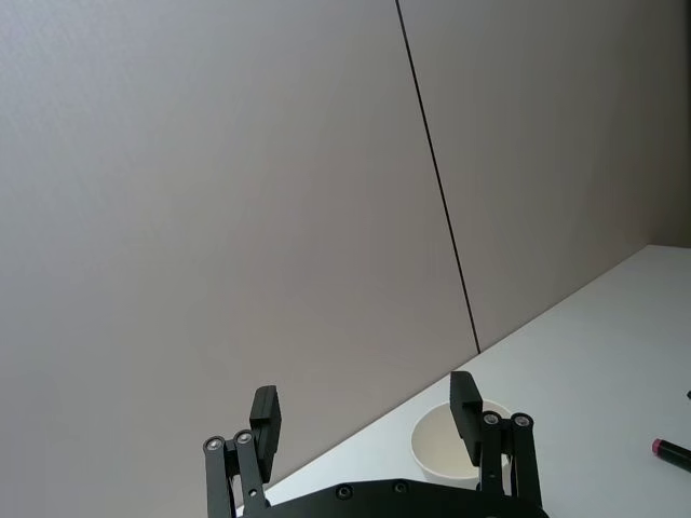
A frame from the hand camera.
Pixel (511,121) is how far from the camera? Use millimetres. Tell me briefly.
The distance from the camera to pixel (511,121) is 623 millimetres.
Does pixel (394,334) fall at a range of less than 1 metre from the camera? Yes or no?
yes
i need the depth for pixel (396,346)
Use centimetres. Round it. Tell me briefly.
Along the camera's viewing axis, pixel (396,346) is 60 centimetres out.
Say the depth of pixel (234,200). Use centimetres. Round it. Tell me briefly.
The camera is separated from pixel (234,200) by 47 centimetres.
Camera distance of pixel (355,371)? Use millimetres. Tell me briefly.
The depth of pixel (355,371) is 578 millimetres.
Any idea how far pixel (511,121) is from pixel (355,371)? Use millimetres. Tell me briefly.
The segment joining pixel (511,121) and pixel (355,371) has a length of 427 millimetres.
